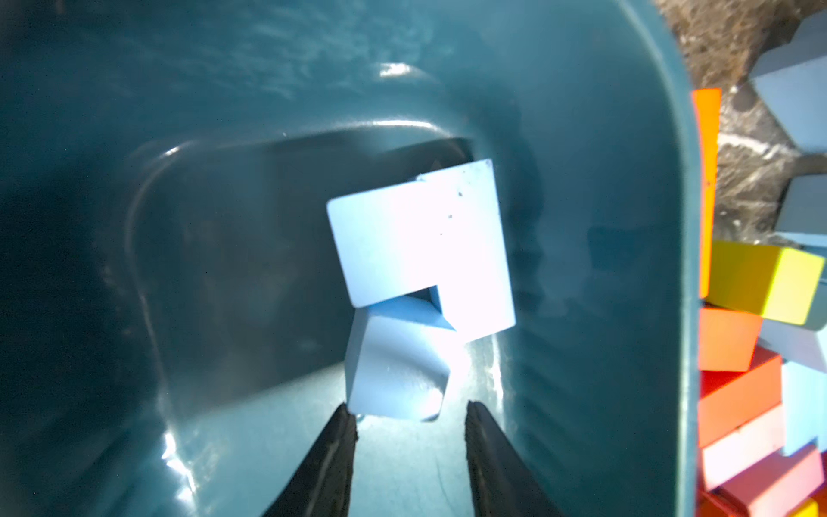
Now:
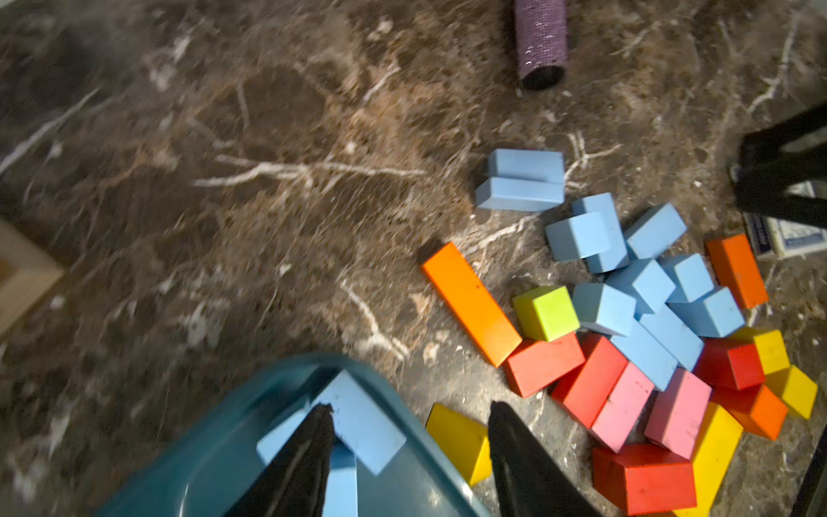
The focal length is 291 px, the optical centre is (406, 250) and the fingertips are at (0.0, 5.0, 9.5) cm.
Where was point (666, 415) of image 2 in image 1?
[765, 482]
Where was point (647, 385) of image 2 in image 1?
[778, 440]
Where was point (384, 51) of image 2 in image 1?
out of view
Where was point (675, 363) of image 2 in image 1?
[812, 436]
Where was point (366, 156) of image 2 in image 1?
out of view
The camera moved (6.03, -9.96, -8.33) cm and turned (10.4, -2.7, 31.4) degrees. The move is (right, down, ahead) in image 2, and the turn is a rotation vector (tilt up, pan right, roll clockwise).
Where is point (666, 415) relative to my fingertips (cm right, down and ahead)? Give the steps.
Same point in image 1: (765, 482)
Lens distortion: small
With the camera's turn undone = (765, 482) rotated by (-10.4, 2.7, -31.4) degrees = (944, 313)
Parallax in x = 944 - 666 = 278 px
Pixels from centre = 944 - 406 = 538 px
Depth = (focal length * move right - pixels from centre * move ahead) / parallax = (291 * 6.03 - 538 * (-8.33)) / 278 = (1754.73 - (-4481.54)) / 278 = 6236.27 / 278 = 22.4 cm
Right of the camera ≈ 20.1 cm
Down from the camera ≈ 12.0 cm
Offset = (right, down, depth) - fingertips = (20.1, 12.0, 22.4) - (0.0, 5.0, 9.5) = (20.1, 7.0, 12.9) cm
Between the fingers? no
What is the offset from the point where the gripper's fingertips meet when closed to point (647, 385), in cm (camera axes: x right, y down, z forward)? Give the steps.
Same point in image 1: (778, 440)
Lens distortion: small
With the camera's turn undone = (778, 440) rotated by (-10.4, 2.7, -31.4) degrees = (915, 263)
Parallax in x = 915 - 647 = 268 px
Pixels from centre = 915 - 406 = 509 px
Depth = (focal length * move right - pixels from centre * move ahead) / parallax = (291 * 6.03 - 509 * (-8.33)) / 268 = (1754.73 - (-4239.97)) / 268 = 5994.7 / 268 = 22.4 cm
Right of the camera ≈ 18.7 cm
Down from the camera ≈ 9.8 cm
Offset = (right, down, depth) - fingertips = (18.7, 9.8, 22.4) - (0.0, 5.0, 9.5) = (18.7, 4.8, 12.9) cm
Between the fingers? no
